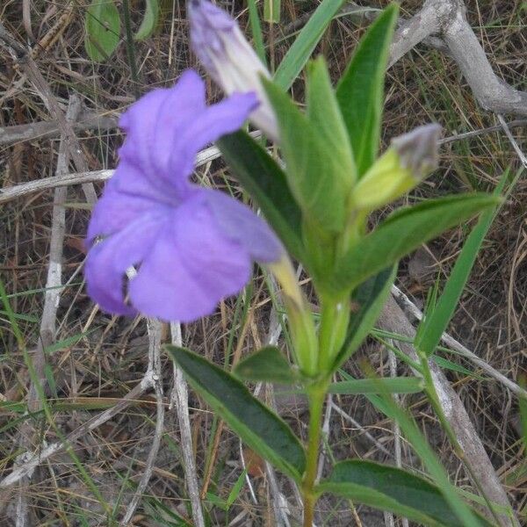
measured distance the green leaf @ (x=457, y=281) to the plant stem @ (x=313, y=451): 6.1 cm
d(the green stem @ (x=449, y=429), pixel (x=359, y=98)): 7.2 cm
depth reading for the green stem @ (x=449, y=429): 23.6 cm
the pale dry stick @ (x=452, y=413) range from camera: 29.9 cm
